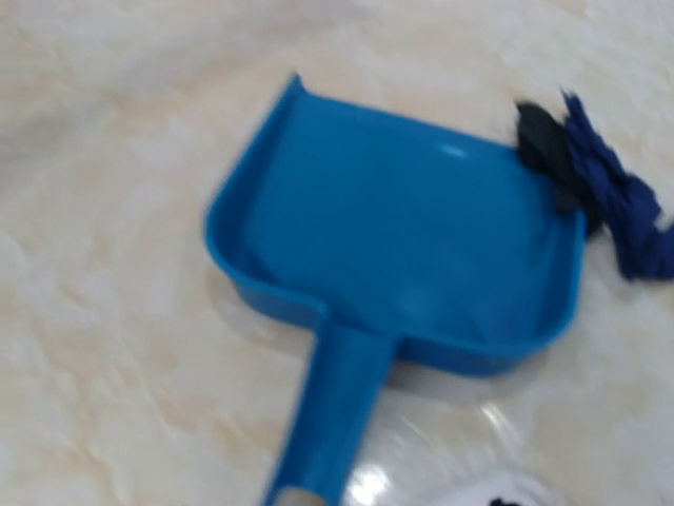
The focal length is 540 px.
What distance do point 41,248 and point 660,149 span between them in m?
0.263

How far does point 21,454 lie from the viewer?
0.141 m

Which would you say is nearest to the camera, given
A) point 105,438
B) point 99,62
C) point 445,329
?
point 105,438

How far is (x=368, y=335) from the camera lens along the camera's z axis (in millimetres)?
156

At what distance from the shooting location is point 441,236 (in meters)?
0.188

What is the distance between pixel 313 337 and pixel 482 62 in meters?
0.166

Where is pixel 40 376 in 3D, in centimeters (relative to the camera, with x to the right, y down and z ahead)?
(-9.2, 3.9, 15.5)

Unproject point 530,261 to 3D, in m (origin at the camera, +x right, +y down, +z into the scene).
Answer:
(0.070, 0.003, 0.183)

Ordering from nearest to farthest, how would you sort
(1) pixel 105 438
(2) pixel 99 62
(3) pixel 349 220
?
1. (1) pixel 105 438
2. (3) pixel 349 220
3. (2) pixel 99 62

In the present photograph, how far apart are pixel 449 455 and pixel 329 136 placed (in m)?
0.129

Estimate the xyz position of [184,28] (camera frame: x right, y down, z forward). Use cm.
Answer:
(-7.7, -11.7, 26.3)

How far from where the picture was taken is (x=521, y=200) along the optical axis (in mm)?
198

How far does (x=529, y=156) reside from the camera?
0.201 m

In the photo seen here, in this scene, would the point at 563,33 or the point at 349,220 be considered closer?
the point at 349,220

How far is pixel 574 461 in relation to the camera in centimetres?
14.4

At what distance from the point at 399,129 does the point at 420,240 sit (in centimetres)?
5.5

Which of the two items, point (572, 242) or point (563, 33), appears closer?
point (572, 242)

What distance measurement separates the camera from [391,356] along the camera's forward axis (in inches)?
6.10

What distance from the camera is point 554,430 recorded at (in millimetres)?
149

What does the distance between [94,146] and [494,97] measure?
0.177 meters

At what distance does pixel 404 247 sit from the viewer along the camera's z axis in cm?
18.5

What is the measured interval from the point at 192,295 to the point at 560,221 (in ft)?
0.435

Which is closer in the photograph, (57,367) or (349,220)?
(57,367)
